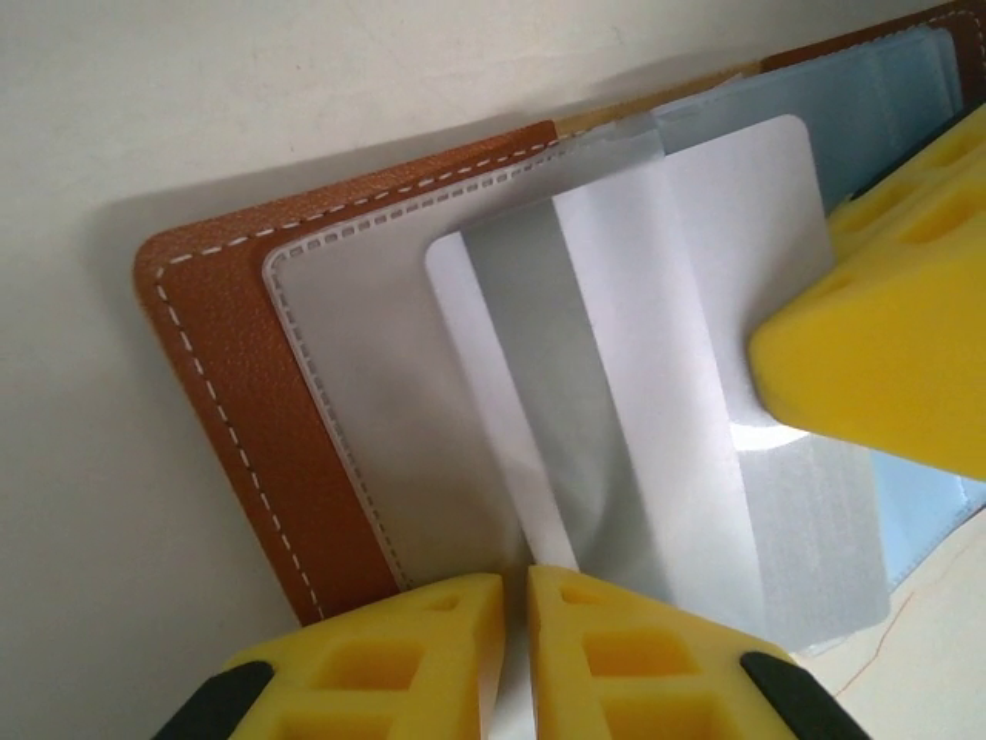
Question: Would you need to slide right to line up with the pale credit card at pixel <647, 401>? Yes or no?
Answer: Yes.

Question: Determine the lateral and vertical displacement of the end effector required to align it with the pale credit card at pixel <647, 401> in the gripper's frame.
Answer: Move 0.021 meters to the right and 0.028 meters up.

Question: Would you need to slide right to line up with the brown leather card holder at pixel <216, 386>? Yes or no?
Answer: No.

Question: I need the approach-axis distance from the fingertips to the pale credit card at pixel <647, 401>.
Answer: 0.011 meters in the pointing direction.

